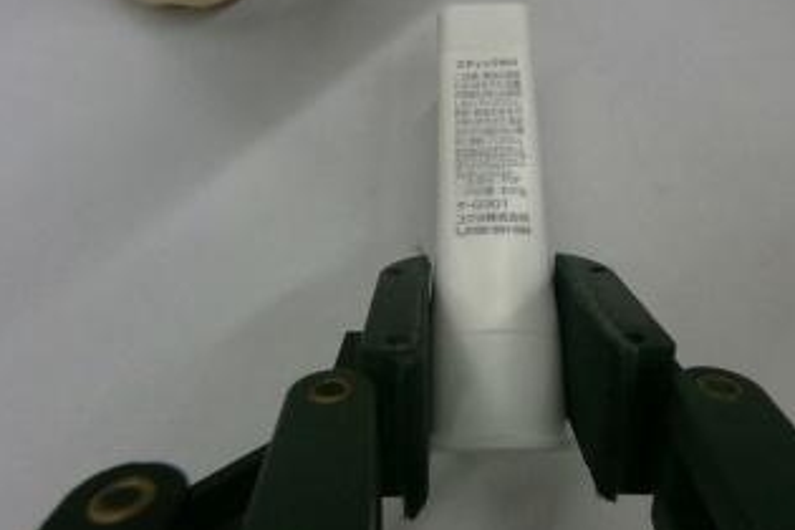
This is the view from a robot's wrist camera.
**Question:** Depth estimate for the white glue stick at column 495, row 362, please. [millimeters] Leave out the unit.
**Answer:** 80

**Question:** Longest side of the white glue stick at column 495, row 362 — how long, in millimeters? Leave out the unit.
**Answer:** 75

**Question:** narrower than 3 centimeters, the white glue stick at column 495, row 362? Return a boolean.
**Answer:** true

